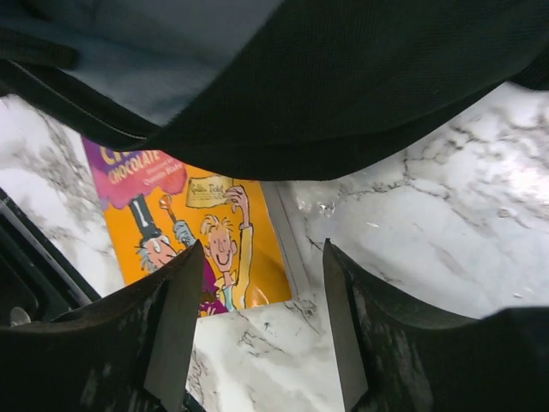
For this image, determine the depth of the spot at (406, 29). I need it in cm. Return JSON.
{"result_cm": 9.6}
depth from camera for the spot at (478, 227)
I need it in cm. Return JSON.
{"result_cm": 15.2}
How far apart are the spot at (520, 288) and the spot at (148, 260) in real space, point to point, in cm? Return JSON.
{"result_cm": 20.5}
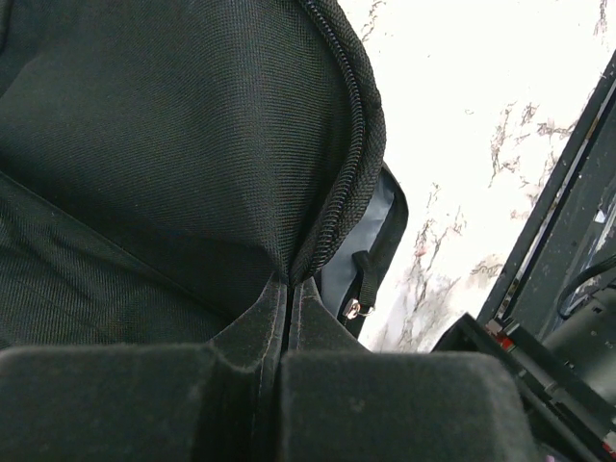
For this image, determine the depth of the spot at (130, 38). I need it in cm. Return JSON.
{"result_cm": 18.1}
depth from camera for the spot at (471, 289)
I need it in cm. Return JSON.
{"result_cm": 37.6}
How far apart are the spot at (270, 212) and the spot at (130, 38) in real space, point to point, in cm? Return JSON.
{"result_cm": 12.1}
